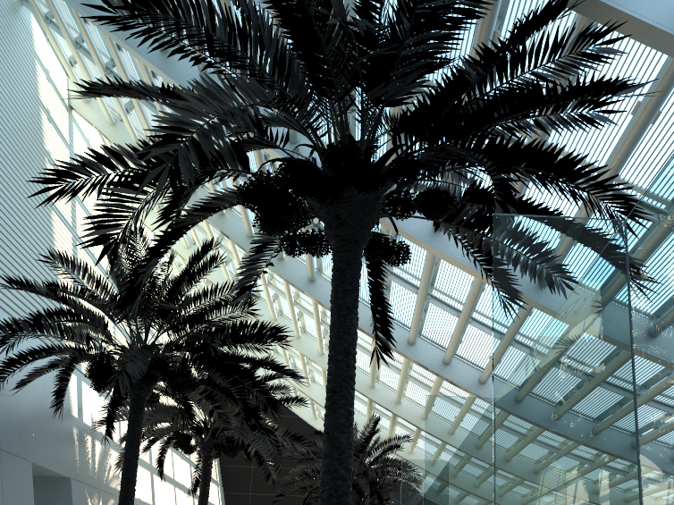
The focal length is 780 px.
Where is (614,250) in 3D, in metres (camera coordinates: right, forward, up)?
(1.04, 2.91, 0.01)

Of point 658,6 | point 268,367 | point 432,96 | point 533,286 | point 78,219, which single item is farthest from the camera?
point 78,219

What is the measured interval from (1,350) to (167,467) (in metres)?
13.2

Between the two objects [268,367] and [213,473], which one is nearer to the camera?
[268,367]

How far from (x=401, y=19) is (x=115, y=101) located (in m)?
14.2

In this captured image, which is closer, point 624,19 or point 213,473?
point 624,19

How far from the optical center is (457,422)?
18.0 feet

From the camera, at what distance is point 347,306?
6418 millimetres

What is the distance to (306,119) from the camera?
660 cm

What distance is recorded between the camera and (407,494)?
7981mm

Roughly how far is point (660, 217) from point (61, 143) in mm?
18944

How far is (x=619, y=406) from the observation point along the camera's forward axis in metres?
2.66

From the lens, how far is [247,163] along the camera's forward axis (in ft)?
21.6

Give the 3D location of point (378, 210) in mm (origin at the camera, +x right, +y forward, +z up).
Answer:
(358, 6771, 348)

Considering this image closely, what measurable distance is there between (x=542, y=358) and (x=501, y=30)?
22.8 feet

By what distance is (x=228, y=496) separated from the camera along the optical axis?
1379 inches

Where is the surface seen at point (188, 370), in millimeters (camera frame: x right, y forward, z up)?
(-2286, 11969, -1817)

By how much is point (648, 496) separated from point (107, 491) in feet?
55.5

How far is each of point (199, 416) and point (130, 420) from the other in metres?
21.3

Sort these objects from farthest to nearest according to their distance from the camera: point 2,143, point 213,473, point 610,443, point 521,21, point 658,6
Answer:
point 213,473 → point 2,143 → point 658,6 → point 521,21 → point 610,443

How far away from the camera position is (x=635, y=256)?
281 cm

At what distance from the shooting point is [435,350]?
18.3m

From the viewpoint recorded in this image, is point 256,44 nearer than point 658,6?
Yes
